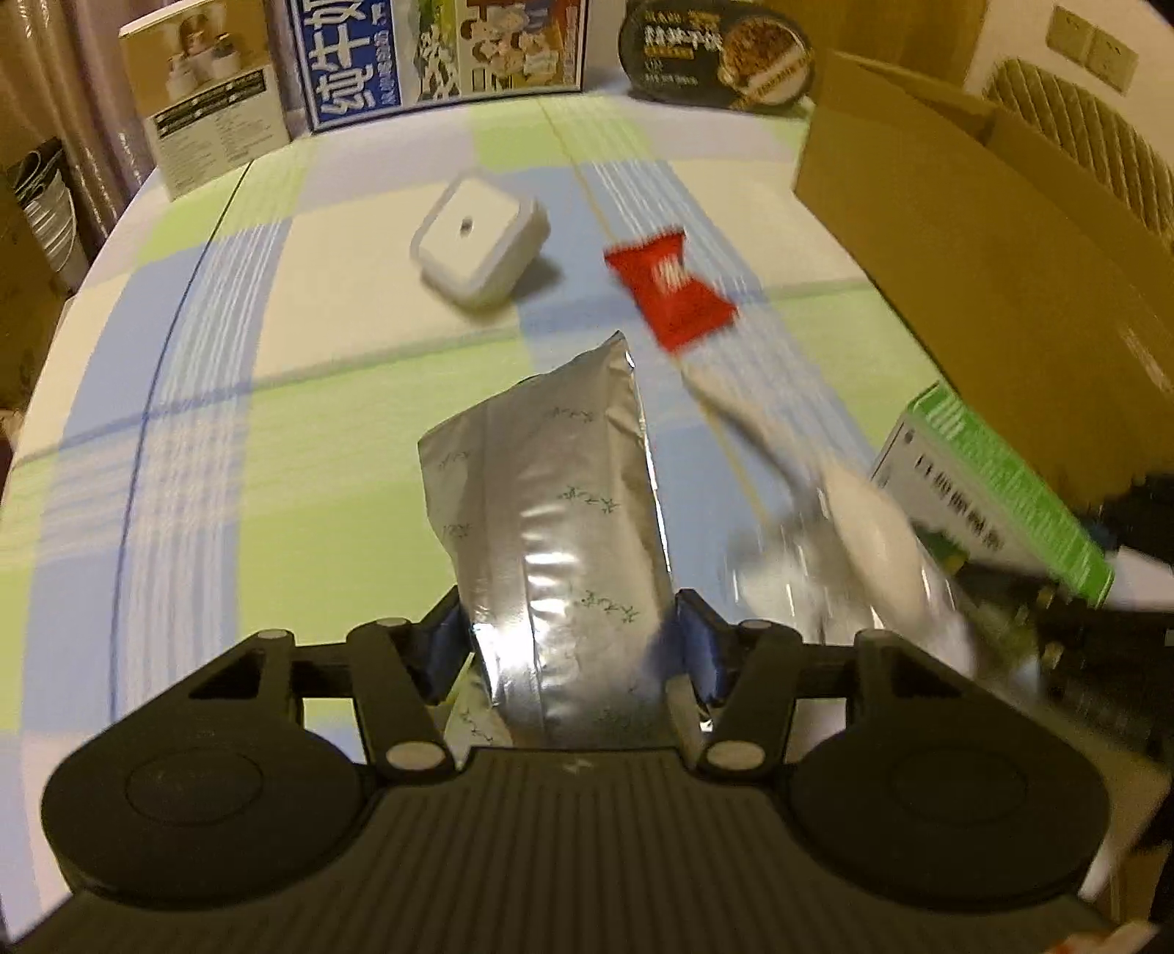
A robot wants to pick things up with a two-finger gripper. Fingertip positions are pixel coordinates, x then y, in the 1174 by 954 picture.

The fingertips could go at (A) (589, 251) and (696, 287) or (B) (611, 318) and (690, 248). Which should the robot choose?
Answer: B

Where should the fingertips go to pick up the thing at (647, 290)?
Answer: [[621, 314], [699, 259]]

